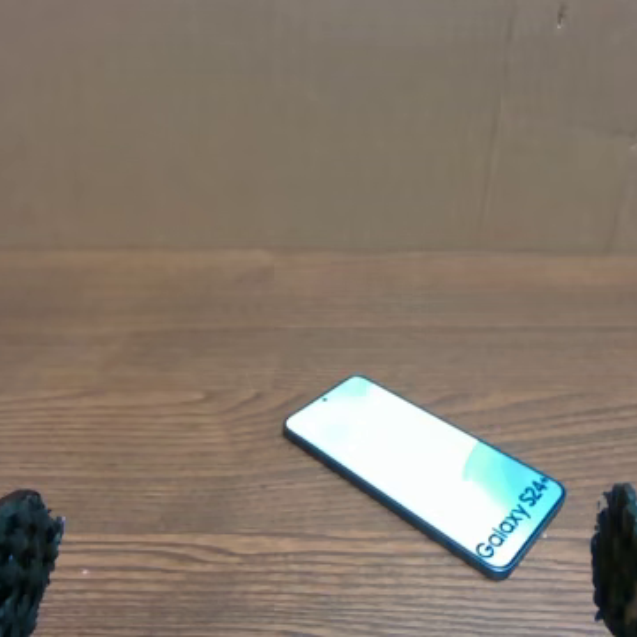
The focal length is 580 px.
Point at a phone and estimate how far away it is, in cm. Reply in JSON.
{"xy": [482, 503], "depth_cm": 31.1}
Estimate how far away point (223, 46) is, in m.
0.528
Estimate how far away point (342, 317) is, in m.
0.505
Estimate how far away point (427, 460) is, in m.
0.338
